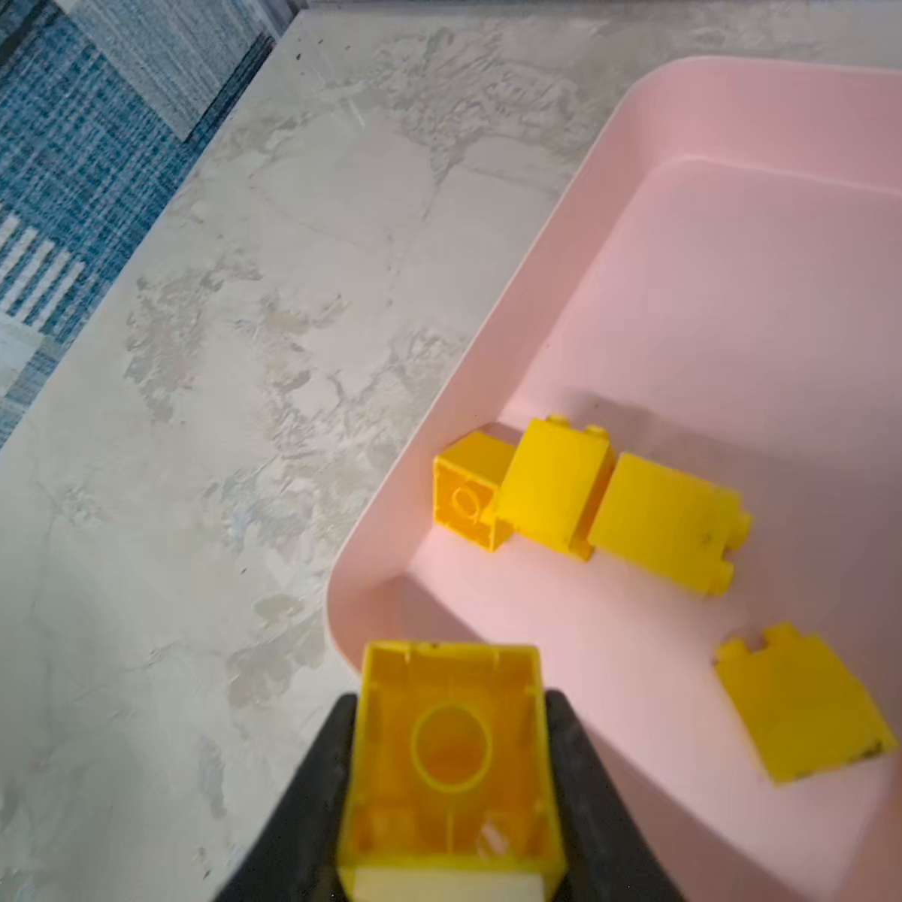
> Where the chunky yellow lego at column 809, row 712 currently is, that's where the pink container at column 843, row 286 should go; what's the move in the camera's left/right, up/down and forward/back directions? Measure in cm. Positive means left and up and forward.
(5.7, -12.5, -6.1)
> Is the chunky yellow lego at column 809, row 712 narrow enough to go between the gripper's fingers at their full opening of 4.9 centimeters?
yes
